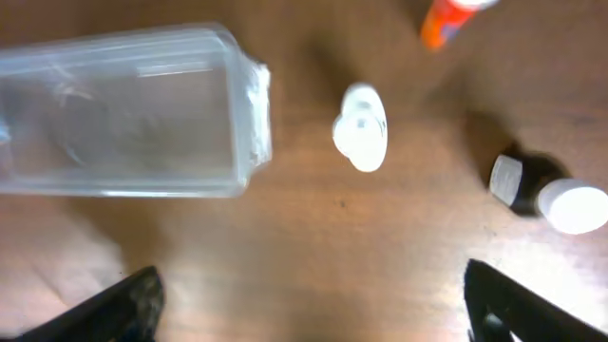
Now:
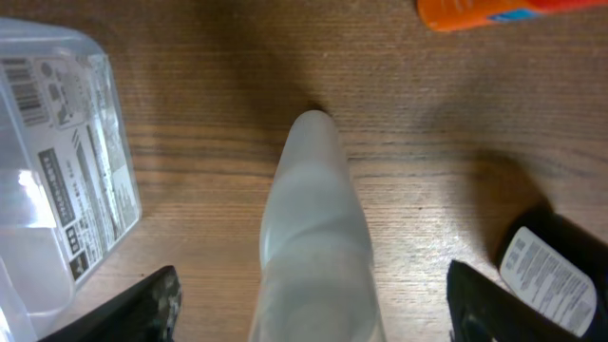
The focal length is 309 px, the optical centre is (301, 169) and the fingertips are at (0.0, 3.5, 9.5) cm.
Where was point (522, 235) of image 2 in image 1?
[497, 158]
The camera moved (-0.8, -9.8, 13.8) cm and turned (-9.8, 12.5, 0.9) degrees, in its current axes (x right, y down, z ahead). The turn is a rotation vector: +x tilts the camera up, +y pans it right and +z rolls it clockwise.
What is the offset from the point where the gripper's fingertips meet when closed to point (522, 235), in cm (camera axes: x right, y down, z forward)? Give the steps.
Match in image 1: (497, 158)
Lens distortion: small
Corrected for the turn = (497, 158) rotated by (9.8, -12.5, -0.9) degrees = (415, 106)
Disparity in y = 106 − 235 = -129 px
Pixels from centre = 106 − 169 = -63 px
Depth = (focal length × move down − pixels from centre × move ahead) ÷ disparity = (309 × (-9.8) − (-63) × 13.8) ÷ (-129) = (-3028.2 − (-869.4)) ÷ (-129) = -2158.8 ÷ (-129) = 16.7 cm
Right of the camera ≈ 12.1 cm
Down from the camera ≈ 3.6 cm
From the fingertips = (right, down, depth) − fingertips = (12.1, 3.6, 16.7) − (0.0, 3.5, 9.5) = (12.1, 0.1, 7.2) cm
Between the fingers? no
